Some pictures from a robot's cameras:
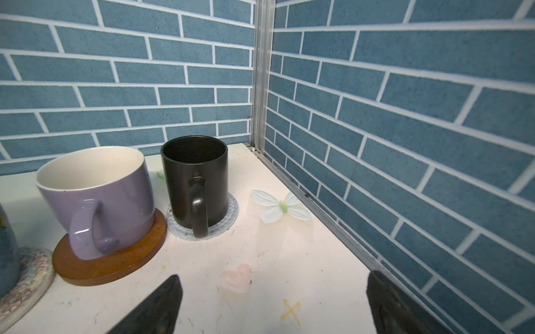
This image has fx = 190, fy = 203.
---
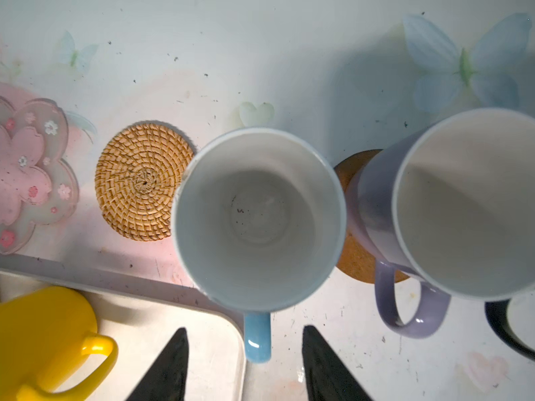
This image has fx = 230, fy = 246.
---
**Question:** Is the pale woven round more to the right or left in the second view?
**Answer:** left

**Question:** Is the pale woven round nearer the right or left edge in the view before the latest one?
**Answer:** left

